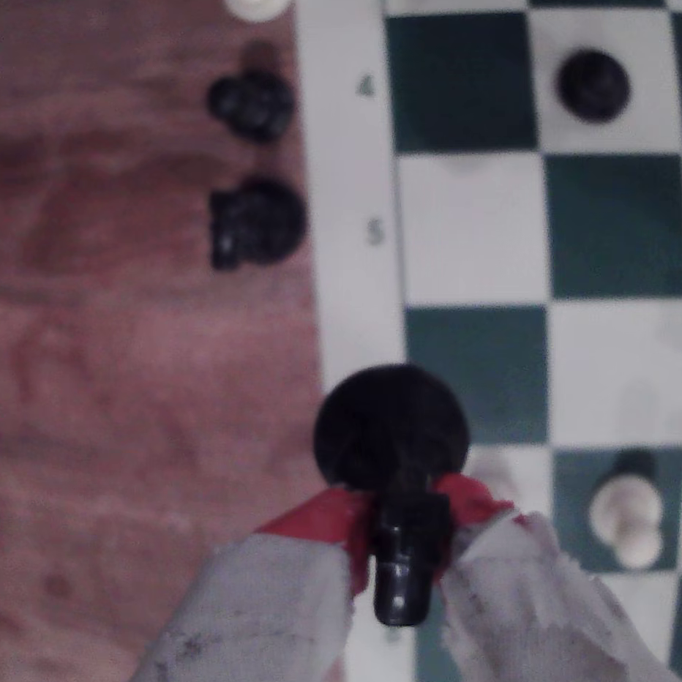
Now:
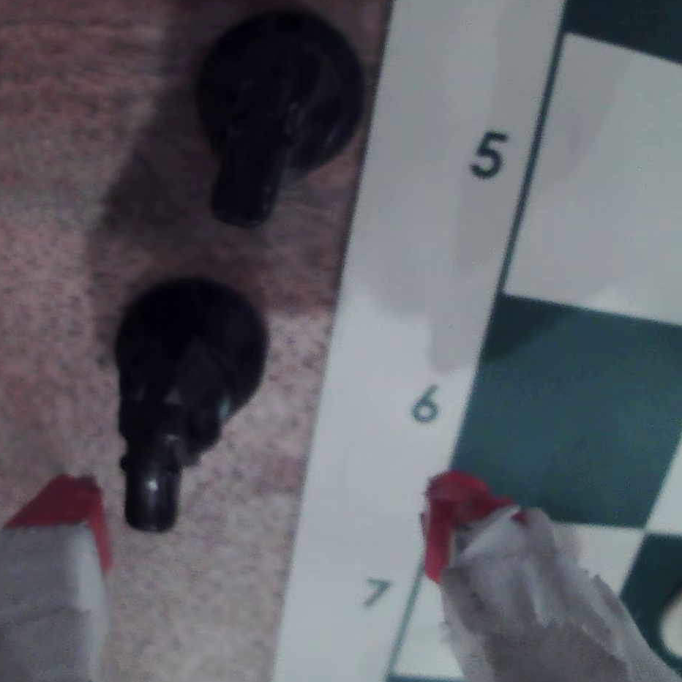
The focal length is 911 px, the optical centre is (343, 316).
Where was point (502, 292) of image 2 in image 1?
[406, 308]
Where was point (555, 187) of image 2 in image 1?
[417, 241]
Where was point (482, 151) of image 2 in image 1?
[370, 231]
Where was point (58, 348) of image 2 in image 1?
[183, 380]
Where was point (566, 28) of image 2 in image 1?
[397, 155]
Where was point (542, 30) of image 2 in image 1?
[383, 158]
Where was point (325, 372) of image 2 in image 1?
[322, 369]
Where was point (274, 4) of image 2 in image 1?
[254, 179]
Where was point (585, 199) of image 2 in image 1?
[435, 244]
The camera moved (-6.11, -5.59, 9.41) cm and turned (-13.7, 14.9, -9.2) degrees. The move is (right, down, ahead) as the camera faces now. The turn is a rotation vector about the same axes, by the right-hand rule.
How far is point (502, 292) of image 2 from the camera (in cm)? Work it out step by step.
Match in image 1: (406, 308)
Lens distortion: small
Corrected for the turn = (406, 308) rotated by (13.7, -14.9, 9.2) degrees = (184, 74)
Disparity in x = 184 - 502 = -318 px
Pixels from centre = 184 - 343 = -159 px
Depth = (focal length × move right - pixels from centre × move ahead) / disparity = (911 × (-6.11) - (-159) × 9.41) / (-318) = (-5566.21 - (-1496.19)) / (-318) = -4070.02 / (-318) = 12.8 cm
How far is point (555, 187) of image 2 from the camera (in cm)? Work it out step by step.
Match in image 1: (417, 241)
Lens distortion: small
Corrected for the turn = (417, 241) rotated by (13.7, -14.9, 9.2) degrees = (206, 4)
Disparity in x = 206 - 555 = -349 px
Pixels from centre = 206 - 343 = -137 px
Depth = (focal length × move right - pixels from centre × move ahead) / disparity = (911 × (-6.11) - (-137) × 9.41) / (-349) = (-5566.21 - (-1289.17)) / (-349) = -4277.04 / (-349) = 12.3 cm
